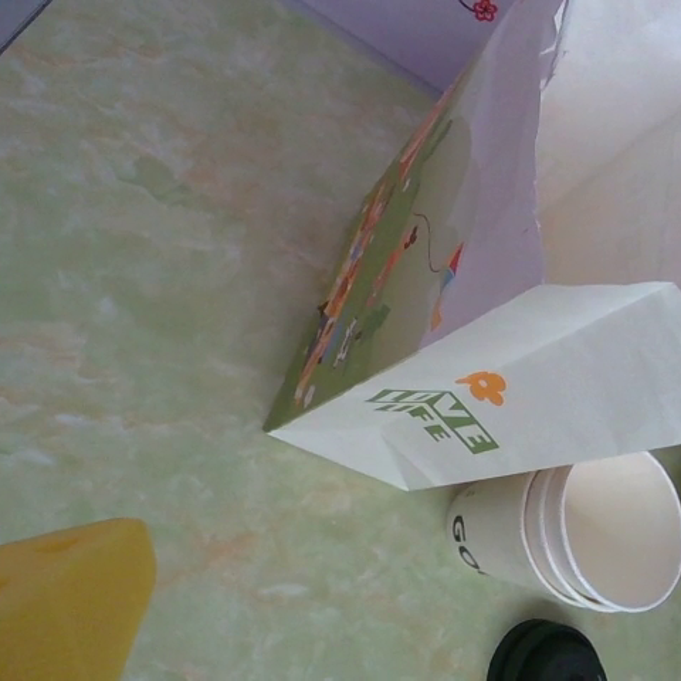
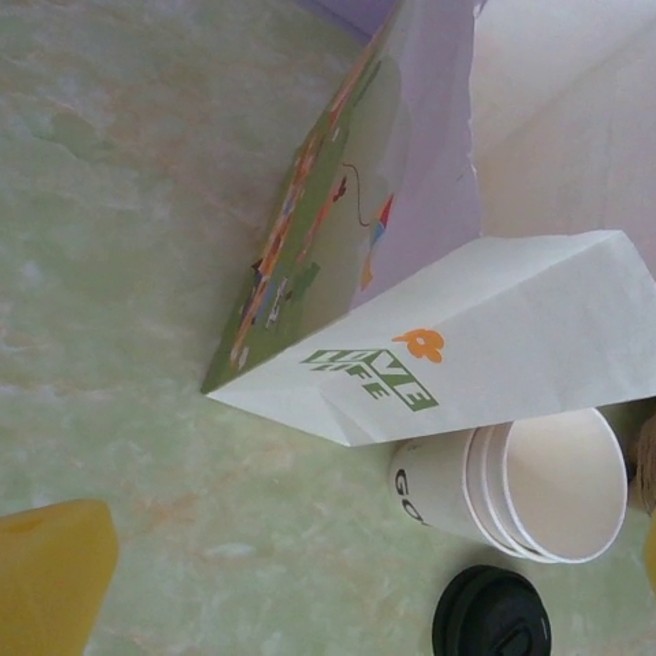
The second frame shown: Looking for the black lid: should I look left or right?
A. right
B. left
A. right
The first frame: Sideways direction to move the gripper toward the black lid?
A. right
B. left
A. right
